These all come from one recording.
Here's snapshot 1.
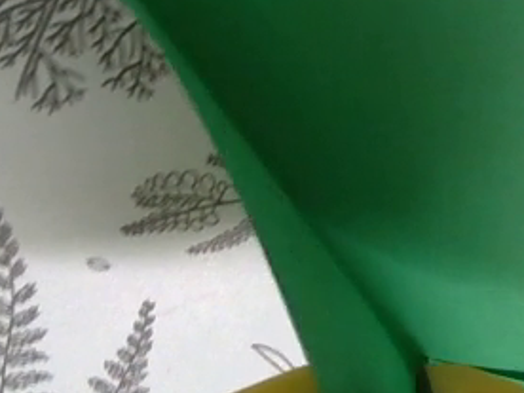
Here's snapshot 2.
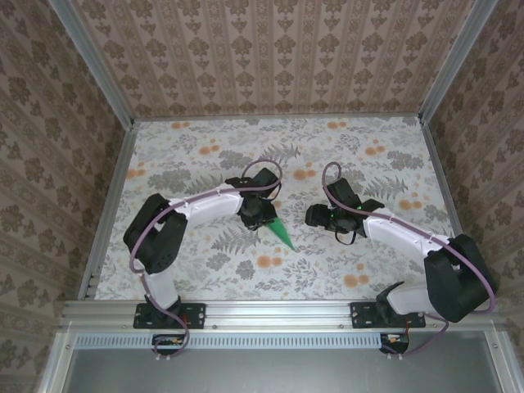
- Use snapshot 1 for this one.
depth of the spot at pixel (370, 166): 10.5 centimeters
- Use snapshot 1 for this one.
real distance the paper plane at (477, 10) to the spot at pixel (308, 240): 3.9 centimeters
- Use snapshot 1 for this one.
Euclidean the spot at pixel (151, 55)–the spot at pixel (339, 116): 2.7 centimeters
